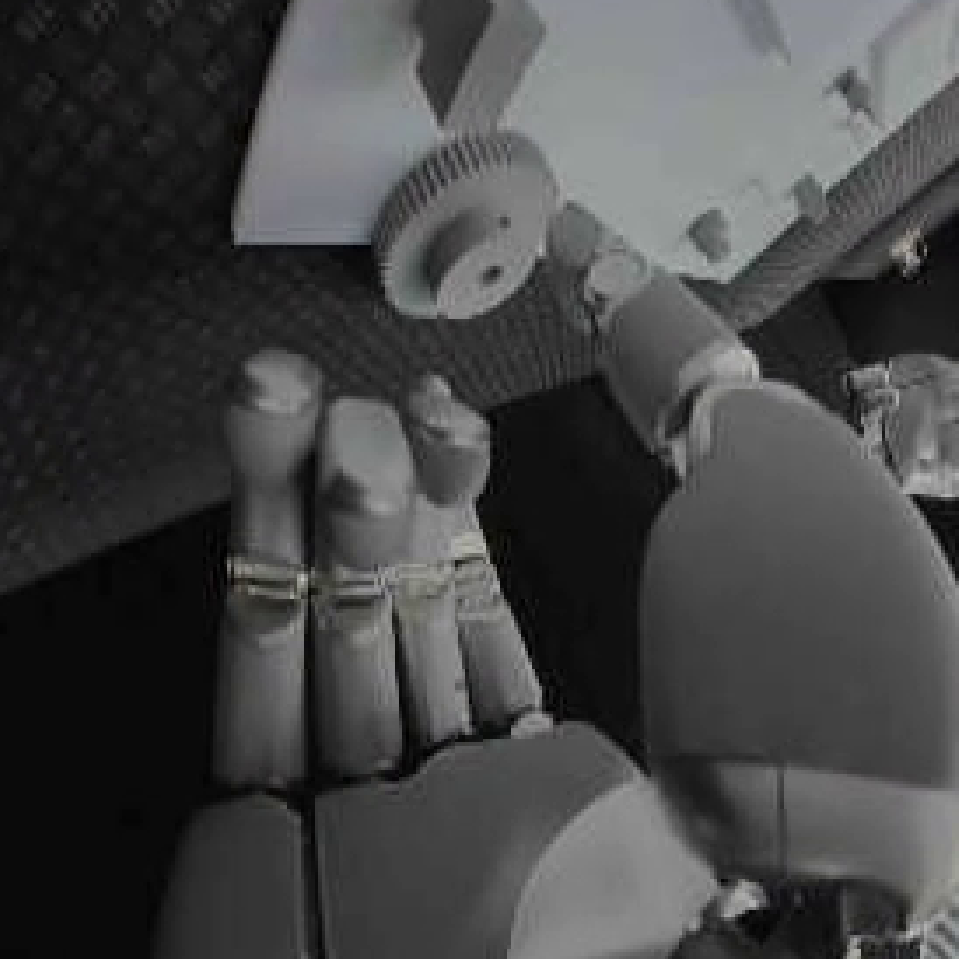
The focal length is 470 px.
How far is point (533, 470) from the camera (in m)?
0.78
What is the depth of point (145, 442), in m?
0.13
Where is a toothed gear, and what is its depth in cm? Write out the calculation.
Location: (467, 218)
Edge pixels: (391, 302), (540, 154)
Span in the image = √((540 − 391)² + (302 − 154)²) = 210 px
Physical span ≈ 5.6 cm
Distance from the camera = focal length × physical span ÷ span in the image = 470 × 5.6 ÷ 210 = 12.5 cm
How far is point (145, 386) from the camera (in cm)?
11.5
